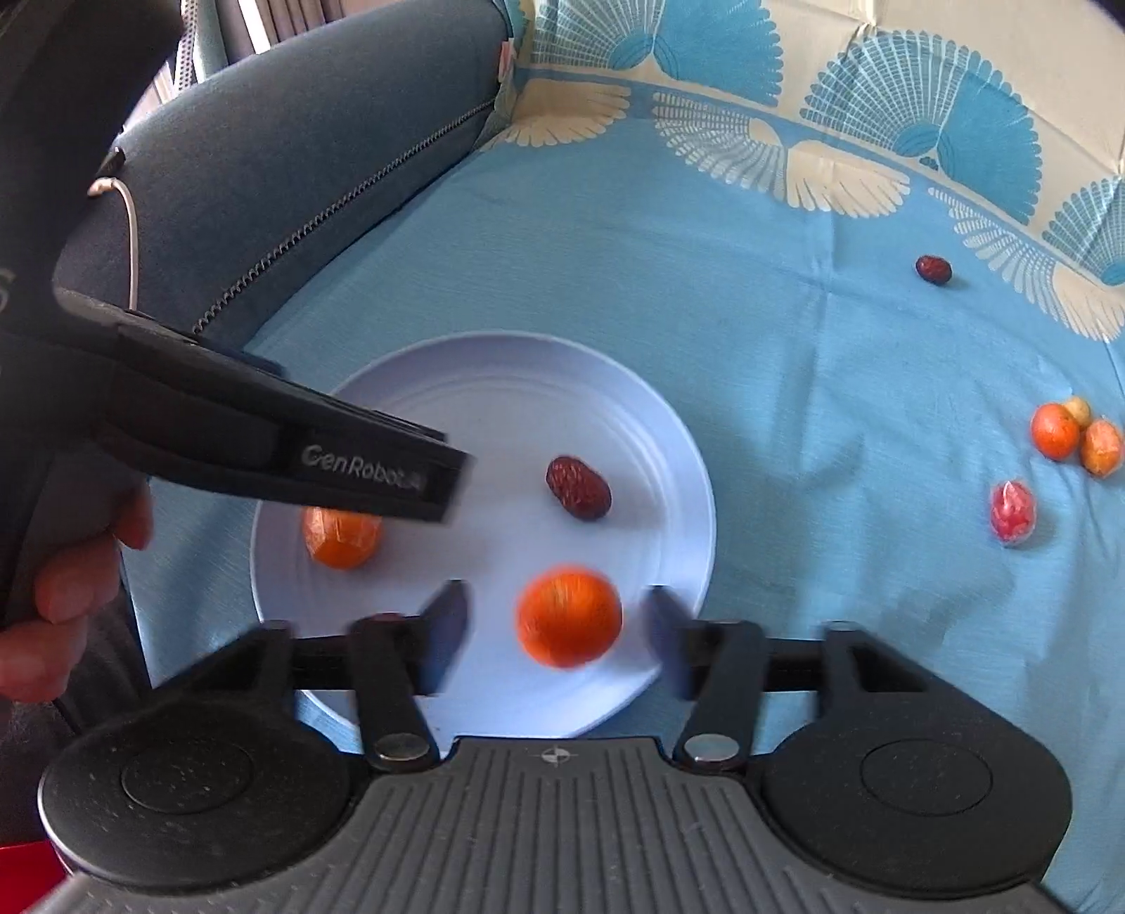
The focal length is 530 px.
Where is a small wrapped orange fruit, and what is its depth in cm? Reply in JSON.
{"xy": [340, 538], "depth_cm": 20.1}
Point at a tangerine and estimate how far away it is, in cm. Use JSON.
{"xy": [570, 617], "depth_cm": 13.6}
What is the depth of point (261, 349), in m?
0.277
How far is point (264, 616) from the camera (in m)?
0.182
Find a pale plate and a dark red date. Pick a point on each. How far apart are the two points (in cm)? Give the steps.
Pale plate: at (633, 393), depth ≈ 23.8 cm
Dark red date: at (579, 487), depth ≈ 21.9 cm
Gap across the image ≈ 5.0 cm
Depth gap = 23.8 - 21.9 = 1.9 cm
Total distance = sqrt(gap across the image^2 + depth gap^2) = sqrt(5.0^2 + 1.9^2) = 5.3 cm
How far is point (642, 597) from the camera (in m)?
0.202
